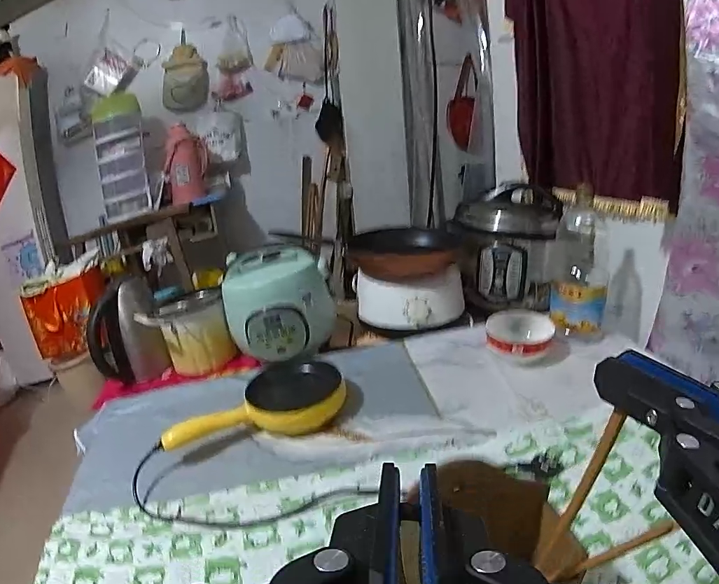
The picture puts the spot at pixel (520, 146) at a depth of 0.992m.
The spot at pixel (143, 527) is at a depth of 0.424m.
Comparing the spot at pixel (222, 179) and the spot at pixel (288, 388), the more distant object is the spot at pixel (222, 179).
